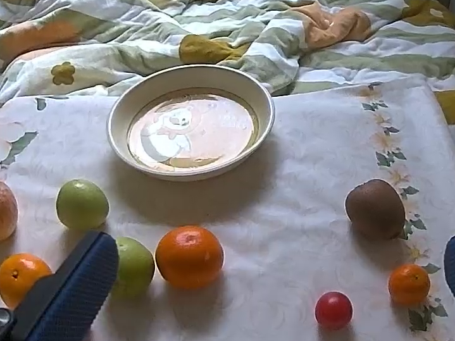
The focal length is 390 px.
compared to the cream plate near <188, 123>, the kiwi is more to the right in this shot.
The cream plate near <188, 123> is placed, relative to the red tomato near <332, 311>, to the left in this shot.
versus the cream plate near <188, 123>, the red tomato near <332, 311> in camera depth: closer
For the kiwi versus the cream plate near <188, 123> in the camera frame, the vertical direction is down.
